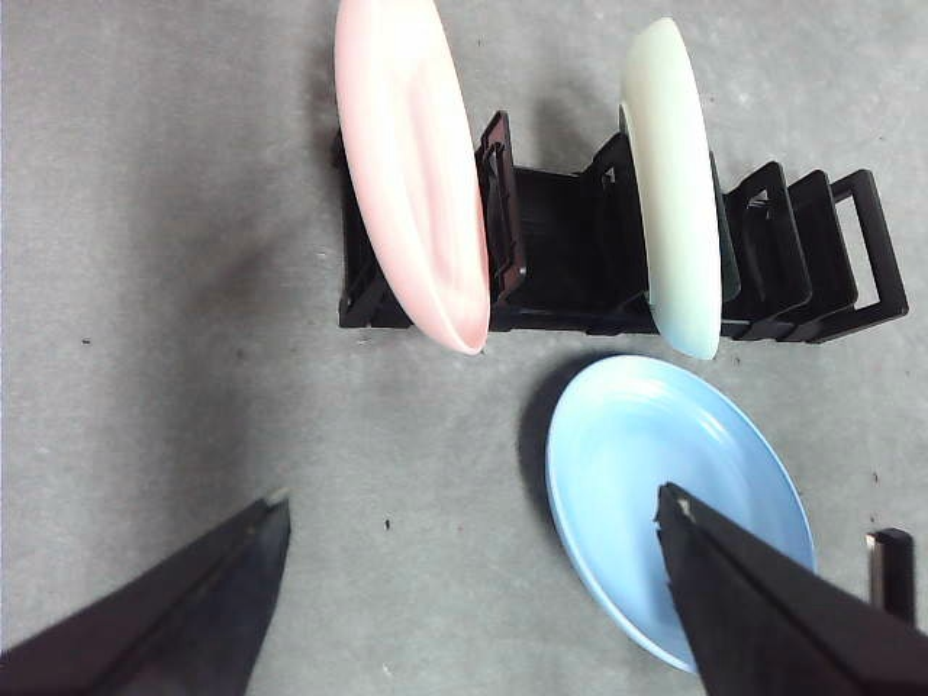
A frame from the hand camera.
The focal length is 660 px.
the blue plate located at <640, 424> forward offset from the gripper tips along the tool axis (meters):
0.290
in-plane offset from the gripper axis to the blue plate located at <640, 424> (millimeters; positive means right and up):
109, -131
